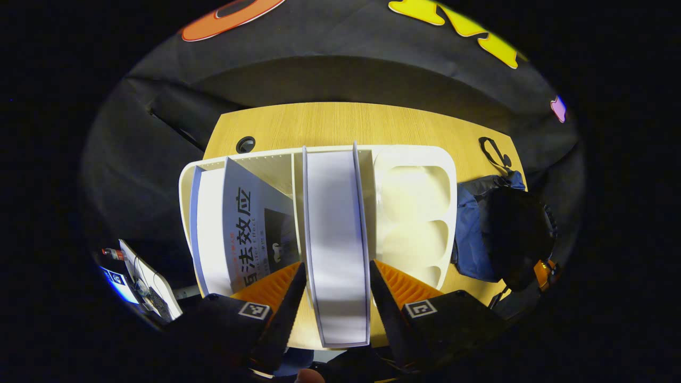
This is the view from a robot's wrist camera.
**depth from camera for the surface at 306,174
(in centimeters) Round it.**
12 centimeters

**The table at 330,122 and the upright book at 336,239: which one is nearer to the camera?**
the upright book

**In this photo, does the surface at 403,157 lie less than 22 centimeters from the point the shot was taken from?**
yes

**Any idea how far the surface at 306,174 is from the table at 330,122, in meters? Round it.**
0.33 meters

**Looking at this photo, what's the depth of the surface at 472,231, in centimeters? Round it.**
30 centimeters

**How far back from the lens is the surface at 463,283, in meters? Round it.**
0.30 meters

